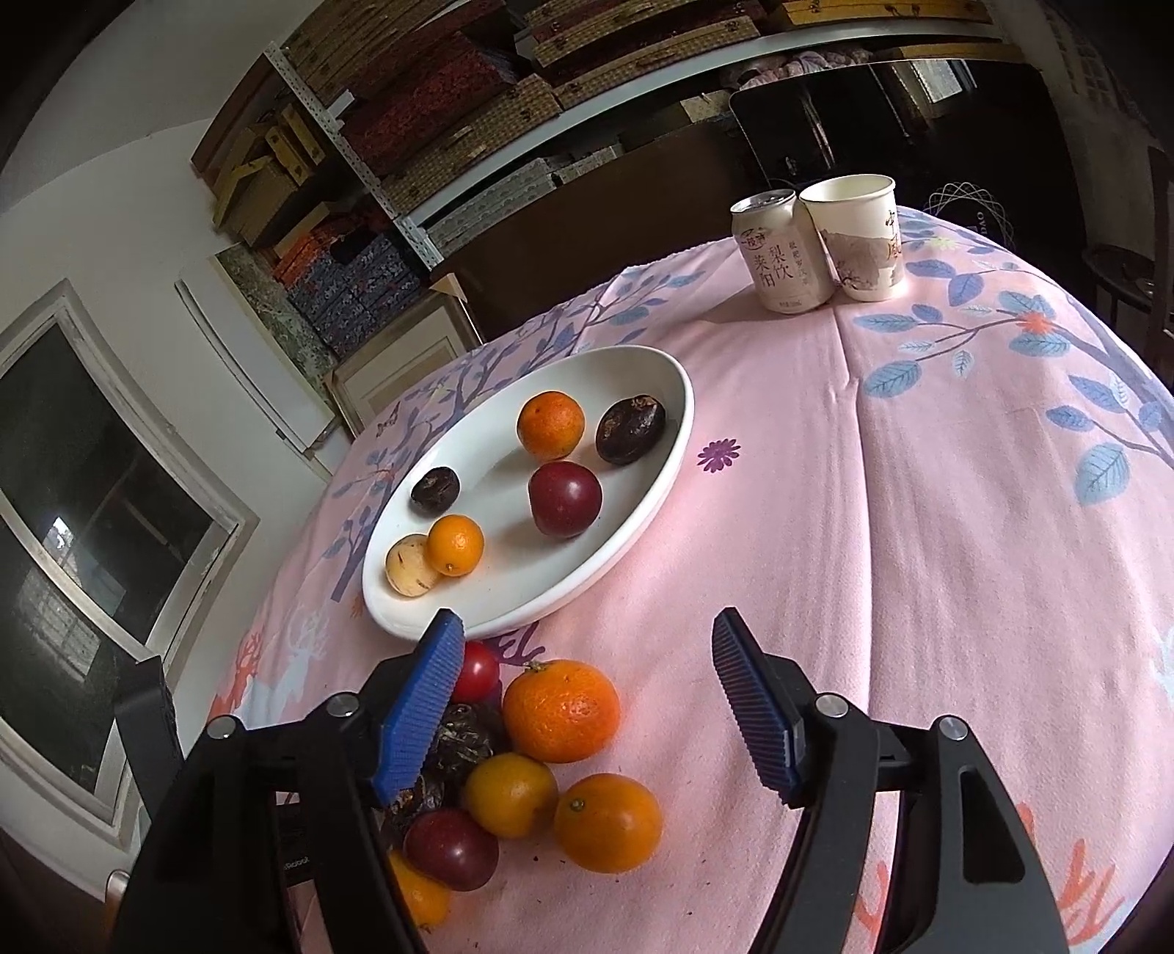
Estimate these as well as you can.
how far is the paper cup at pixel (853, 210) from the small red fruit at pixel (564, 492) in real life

about 25.7 centimeters

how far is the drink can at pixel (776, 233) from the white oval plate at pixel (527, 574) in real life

about 28.2 centimeters

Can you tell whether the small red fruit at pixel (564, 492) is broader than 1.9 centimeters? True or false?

true

